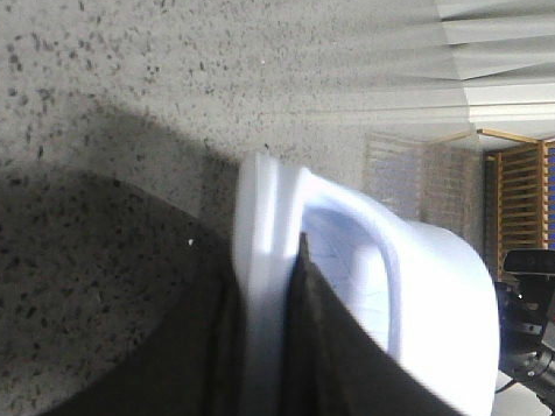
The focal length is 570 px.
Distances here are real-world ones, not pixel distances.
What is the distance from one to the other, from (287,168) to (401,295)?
56mm

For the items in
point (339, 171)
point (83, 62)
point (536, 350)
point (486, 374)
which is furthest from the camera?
point (536, 350)

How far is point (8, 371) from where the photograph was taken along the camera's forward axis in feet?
0.413

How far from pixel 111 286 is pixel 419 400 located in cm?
10.3

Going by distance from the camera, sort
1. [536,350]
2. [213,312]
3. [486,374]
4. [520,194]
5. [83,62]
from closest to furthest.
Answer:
[213,312] → [83,62] → [486,374] → [536,350] → [520,194]

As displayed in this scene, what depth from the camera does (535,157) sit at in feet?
4.461

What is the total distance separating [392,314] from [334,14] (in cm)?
22.3

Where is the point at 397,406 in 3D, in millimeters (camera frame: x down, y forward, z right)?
(24, 72, 14)

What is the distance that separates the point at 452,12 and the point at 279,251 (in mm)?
719

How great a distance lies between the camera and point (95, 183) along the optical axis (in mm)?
148

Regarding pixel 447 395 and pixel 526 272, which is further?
pixel 526 272

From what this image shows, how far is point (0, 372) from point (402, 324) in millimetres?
100

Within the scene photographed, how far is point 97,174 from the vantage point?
148 mm

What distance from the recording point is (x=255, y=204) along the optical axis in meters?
0.122

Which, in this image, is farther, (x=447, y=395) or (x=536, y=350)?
(x=536, y=350)

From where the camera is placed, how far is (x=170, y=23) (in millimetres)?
178

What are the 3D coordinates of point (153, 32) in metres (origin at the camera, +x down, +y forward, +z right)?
(-0.053, 0.169, -0.037)

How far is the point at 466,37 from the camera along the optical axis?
81.9 centimetres

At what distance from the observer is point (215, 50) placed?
8.01 inches

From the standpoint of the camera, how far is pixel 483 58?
0.897m

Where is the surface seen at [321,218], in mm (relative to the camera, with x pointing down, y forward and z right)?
(3, 184, 14)

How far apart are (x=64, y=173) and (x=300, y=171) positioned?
5.7 centimetres

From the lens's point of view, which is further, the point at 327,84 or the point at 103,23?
the point at 327,84
